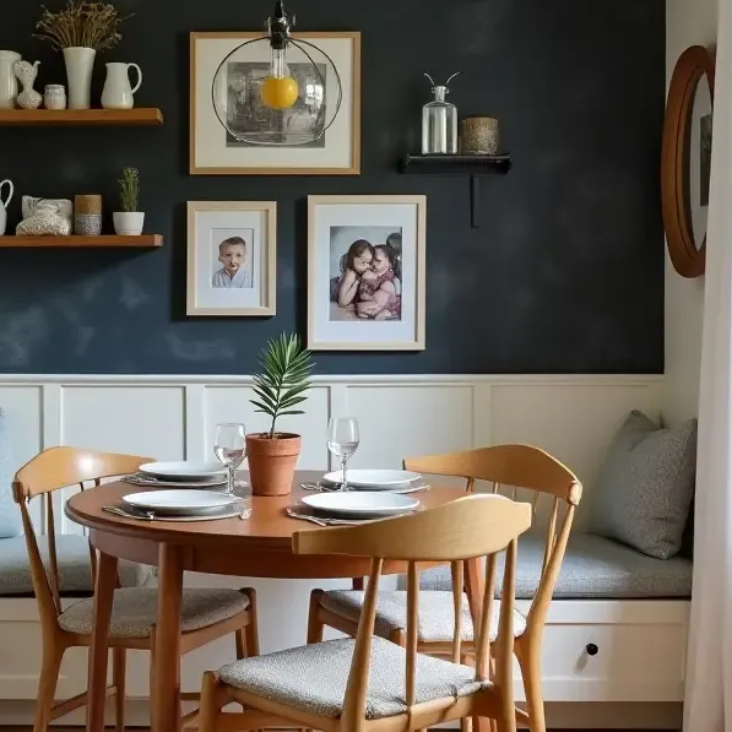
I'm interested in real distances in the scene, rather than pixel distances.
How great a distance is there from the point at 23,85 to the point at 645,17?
2146 mm

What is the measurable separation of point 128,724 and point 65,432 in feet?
3.37

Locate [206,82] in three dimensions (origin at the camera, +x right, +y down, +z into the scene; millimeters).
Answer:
(-552, -981, 4158)

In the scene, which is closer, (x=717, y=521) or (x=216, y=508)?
(x=216, y=508)

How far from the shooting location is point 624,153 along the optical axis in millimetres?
4283

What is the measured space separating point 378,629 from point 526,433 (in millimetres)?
1475

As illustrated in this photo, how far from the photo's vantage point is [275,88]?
3223 mm

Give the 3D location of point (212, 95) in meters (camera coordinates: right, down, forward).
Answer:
(-0.53, -0.94, 4.16)

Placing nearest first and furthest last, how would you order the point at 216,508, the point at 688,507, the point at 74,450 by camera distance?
the point at 216,508 → the point at 74,450 → the point at 688,507

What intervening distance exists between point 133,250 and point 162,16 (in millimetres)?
822

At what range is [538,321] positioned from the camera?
430cm

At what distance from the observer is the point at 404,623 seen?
9.59ft

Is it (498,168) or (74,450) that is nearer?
(74,450)

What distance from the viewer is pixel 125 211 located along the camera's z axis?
4.03 meters

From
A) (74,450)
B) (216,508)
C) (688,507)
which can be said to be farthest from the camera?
(688,507)

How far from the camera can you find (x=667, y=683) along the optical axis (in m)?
3.71

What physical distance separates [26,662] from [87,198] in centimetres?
152

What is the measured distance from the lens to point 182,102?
13.7ft

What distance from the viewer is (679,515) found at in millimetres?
3779

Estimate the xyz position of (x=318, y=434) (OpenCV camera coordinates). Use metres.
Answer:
(-0.17, 0.24, 4.22)

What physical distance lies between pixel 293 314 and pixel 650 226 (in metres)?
1.27

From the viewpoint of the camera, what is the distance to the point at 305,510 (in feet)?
8.77

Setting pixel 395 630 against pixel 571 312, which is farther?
pixel 571 312
